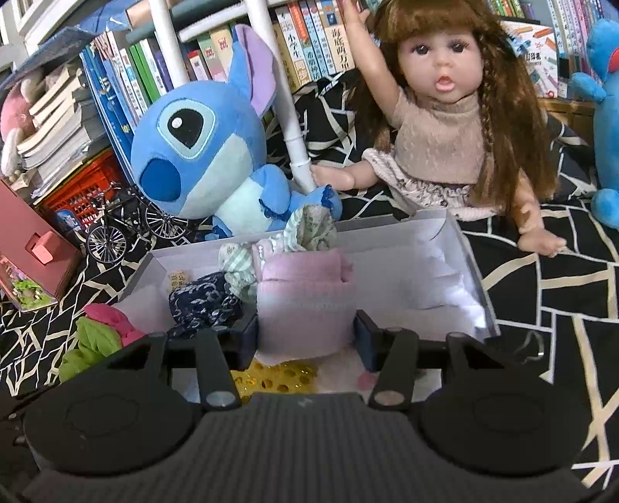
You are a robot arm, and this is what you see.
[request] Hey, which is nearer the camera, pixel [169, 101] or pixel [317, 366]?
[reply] pixel [317, 366]
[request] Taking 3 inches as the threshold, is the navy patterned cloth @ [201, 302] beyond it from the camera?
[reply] Yes
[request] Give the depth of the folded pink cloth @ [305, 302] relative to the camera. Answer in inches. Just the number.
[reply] 4.8
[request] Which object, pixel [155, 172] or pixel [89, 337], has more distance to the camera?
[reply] pixel [155, 172]
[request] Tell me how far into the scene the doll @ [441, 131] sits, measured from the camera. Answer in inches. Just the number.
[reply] 8.1
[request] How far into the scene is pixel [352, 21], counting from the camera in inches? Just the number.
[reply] 6.8
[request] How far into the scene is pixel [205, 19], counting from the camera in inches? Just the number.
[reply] 9.2
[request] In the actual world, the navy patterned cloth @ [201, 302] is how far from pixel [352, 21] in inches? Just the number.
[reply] 9.7
